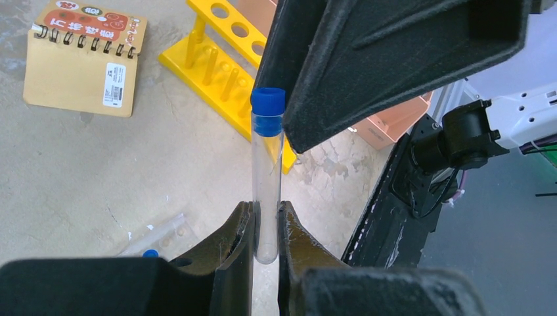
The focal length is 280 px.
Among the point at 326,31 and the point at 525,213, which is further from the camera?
the point at 525,213

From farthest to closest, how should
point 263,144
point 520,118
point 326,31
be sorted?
point 520,118 → point 263,144 → point 326,31

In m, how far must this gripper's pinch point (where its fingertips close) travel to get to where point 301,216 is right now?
0.257

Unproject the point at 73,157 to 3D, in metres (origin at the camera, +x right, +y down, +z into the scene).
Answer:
(-0.230, -0.004, 0.307)

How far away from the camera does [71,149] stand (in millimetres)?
308

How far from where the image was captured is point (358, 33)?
3.29 inches

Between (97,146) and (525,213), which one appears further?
(525,213)

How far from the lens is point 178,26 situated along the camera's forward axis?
1.333 feet

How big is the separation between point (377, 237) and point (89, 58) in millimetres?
448

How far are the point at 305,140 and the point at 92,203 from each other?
30.3 cm

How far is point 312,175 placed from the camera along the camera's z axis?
424mm

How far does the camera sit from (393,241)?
0.437 m

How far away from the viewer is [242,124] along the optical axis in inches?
15.22

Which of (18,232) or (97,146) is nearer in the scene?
(18,232)

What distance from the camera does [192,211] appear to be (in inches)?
13.42

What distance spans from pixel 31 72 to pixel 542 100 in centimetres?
58.5

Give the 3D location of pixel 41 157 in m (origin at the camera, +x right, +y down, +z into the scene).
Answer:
(-0.256, -0.003, 0.295)

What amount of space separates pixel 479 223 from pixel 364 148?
0.914 feet

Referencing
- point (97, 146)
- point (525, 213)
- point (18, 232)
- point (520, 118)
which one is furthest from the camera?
point (525, 213)

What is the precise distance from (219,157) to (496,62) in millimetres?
325

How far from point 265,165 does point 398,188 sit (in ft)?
1.343

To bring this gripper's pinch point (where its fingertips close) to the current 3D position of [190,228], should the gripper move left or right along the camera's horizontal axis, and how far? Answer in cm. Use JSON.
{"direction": "left", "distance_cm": 10.2}

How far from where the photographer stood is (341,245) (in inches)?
16.09

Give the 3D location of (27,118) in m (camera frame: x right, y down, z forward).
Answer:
(-0.275, -0.046, 0.300)

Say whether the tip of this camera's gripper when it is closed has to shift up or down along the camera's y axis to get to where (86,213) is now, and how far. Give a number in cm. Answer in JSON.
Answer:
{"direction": "down", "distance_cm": 3.1}

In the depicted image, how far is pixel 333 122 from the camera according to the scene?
9.3 cm

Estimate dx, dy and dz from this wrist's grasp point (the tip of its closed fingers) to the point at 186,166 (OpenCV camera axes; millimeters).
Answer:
(-113, -18, 205)
